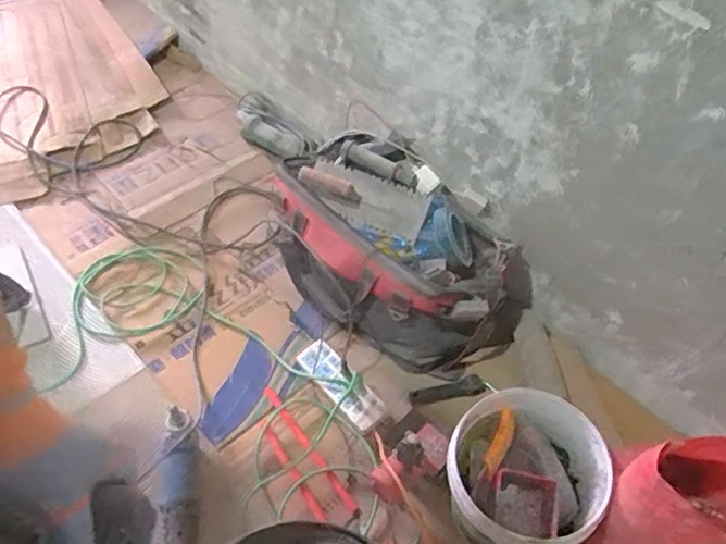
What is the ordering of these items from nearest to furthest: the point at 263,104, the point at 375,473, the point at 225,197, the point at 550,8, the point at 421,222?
the point at 550,8, the point at 375,473, the point at 421,222, the point at 225,197, the point at 263,104

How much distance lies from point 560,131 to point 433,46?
0.307 meters

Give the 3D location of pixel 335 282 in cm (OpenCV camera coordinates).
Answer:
(-5.5, 2.1, 123.3)

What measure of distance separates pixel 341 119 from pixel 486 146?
0.451 m

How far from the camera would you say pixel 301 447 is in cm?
120.8

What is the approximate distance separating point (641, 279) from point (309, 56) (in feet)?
2.981

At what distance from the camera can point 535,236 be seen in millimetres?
1260

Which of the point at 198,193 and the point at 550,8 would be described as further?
the point at 198,193

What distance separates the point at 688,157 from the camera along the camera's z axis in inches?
36.40

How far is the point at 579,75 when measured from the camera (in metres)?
1.001

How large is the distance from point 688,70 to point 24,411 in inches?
34.86

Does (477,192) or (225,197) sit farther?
(225,197)

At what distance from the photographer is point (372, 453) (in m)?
1.198

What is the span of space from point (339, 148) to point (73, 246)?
686 millimetres

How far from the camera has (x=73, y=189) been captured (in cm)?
156.6

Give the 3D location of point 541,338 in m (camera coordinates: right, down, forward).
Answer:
(0.377, 0.141, 1.310)

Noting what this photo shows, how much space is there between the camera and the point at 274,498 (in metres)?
1.127

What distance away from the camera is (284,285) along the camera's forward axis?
142.9 cm

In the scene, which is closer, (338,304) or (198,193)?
(338,304)

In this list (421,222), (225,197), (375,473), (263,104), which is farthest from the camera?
(263,104)

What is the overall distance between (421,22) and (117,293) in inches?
34.53

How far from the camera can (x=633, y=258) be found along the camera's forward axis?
44.03 inches

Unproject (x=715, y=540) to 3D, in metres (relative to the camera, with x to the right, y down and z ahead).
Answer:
(0.450, 0.342, 0.793)
